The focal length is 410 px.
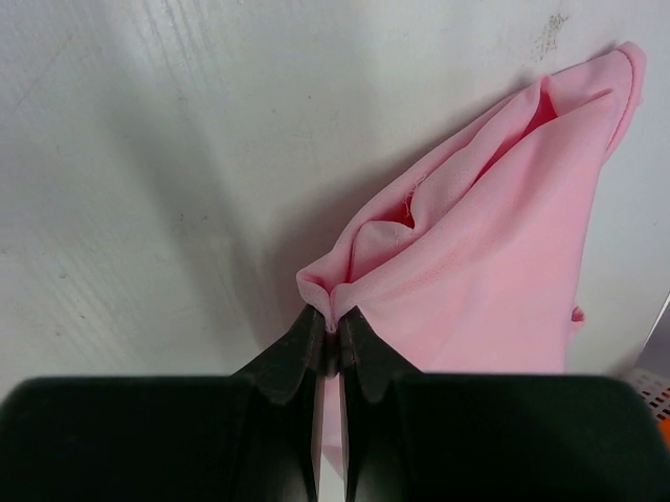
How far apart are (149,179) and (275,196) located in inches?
1.79

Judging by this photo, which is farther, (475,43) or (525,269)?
(525,269)

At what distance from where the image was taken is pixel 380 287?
0.508ft

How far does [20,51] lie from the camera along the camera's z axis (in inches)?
4.03

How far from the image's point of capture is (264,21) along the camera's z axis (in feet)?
0.411

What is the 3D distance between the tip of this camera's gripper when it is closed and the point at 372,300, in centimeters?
1.7

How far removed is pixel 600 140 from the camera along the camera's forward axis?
0.179m

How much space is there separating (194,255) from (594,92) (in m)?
0.183

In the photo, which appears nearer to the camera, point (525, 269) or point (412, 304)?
point (412, 304)

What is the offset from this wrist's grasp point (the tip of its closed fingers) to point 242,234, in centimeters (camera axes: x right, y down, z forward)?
(-3.4, -2.6, 1.0)

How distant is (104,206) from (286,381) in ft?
0.304

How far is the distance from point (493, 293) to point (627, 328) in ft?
1.132

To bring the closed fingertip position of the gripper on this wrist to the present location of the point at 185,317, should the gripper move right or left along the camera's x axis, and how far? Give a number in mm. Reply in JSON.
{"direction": "left", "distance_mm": 58}

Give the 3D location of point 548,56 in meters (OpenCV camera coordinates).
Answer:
(0.101, -0.089, 0.190)

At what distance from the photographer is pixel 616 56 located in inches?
7.38

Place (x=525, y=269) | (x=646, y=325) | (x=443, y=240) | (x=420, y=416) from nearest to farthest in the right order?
(x=420, y=416) < (x=443, y=240) < (x=525, y=269) < (x=646, y=325)

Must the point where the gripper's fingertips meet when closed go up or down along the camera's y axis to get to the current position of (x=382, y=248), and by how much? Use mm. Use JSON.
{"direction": "up", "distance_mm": 21}

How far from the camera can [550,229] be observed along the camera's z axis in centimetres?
20.3

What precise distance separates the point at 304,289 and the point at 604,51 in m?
0.197

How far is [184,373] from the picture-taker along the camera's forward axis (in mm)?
180

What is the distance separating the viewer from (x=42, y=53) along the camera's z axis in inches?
4.12

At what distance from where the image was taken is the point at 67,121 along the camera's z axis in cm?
11.4

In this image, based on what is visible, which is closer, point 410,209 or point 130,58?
point 130,58

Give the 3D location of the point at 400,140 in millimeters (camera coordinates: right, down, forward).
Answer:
(29, -46, 173)

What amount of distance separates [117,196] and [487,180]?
0.452 ft

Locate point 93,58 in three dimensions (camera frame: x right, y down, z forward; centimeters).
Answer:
(-6.4, -5.2, 11.0)

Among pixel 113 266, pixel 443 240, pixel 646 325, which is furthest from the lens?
pixel 646 325
